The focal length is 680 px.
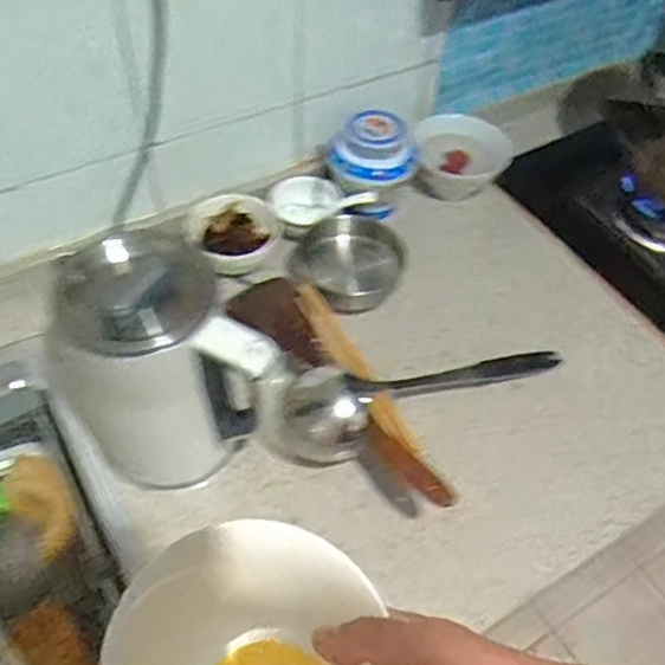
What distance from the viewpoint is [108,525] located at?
68.0cm

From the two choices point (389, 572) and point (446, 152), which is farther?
point (446, 152)

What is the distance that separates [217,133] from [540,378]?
496 mm

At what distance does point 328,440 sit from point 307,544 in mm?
317

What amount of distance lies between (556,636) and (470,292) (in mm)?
941

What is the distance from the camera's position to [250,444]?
0.737 meters

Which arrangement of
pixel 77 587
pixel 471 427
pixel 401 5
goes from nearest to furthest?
pixel 77 587 → pixel 471 427 → pixel 401 5

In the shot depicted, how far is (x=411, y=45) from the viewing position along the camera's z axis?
92.6 centimetres

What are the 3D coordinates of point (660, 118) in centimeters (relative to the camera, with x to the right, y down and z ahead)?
(39.8, -25.9, 82.6)

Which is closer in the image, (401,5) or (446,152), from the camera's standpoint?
(401,5)

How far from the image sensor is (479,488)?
0.708 meters

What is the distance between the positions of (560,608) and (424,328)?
37.02 inches

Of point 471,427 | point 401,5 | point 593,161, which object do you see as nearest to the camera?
point 471,427

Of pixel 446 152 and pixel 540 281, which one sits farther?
pixel 446 152

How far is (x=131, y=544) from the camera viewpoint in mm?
666

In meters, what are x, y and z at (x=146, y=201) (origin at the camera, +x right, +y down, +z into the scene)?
(-0.232, -0.163, 0.851)

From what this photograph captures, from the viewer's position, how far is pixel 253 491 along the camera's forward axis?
0.684m

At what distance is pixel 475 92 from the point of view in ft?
3.489

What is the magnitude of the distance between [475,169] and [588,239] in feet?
0.654

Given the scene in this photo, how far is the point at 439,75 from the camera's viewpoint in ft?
3.336

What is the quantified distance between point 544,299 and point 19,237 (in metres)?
0.639

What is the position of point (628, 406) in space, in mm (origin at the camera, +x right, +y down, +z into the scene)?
(345, 86, 795)

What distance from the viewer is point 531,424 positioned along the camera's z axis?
759 millimetres
